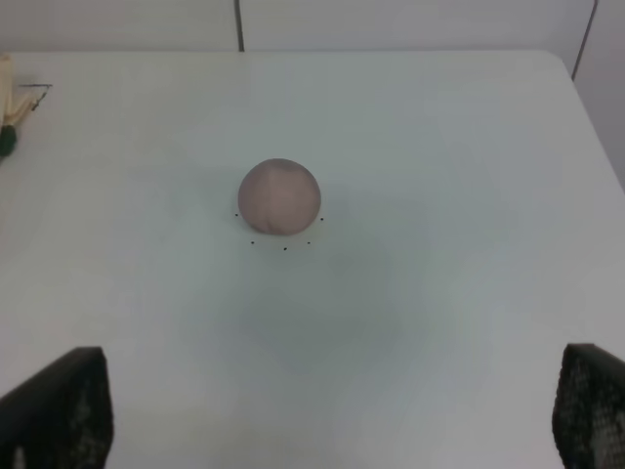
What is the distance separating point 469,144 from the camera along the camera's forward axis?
561mm

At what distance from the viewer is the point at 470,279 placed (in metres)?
0.456

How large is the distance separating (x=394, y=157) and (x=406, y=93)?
0.332ft

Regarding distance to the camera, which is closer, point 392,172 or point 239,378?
point 239,378

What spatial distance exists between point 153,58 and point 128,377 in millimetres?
381

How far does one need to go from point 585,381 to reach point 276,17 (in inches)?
23.77

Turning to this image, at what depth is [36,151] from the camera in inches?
21.36

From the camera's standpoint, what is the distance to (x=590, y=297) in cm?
44.8

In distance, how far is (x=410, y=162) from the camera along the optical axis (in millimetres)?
543

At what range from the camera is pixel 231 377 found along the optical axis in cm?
40.0

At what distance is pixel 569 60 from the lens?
0.679m

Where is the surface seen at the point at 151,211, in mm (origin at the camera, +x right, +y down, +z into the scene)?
(-136, -20, 498)

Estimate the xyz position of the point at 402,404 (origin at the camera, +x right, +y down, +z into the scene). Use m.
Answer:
(0.057, 0.110, 0.388)

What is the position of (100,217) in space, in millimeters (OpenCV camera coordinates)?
(-177, -15, 493)

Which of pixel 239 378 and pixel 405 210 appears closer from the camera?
pixel 239 378

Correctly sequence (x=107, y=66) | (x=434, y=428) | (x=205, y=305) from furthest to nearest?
(x=107, y=66) → (x=205, y=305) → (x=434, y=428)

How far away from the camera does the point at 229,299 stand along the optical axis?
441 mm

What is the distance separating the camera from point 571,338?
423 mm

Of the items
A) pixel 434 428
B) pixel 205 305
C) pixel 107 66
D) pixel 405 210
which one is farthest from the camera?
pixel 107 66

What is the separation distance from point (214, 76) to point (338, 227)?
243 millimetres

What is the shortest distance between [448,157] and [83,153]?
0.332 m

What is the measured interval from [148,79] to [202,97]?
0.065 metres

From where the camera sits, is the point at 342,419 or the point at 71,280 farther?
the point at 71,280
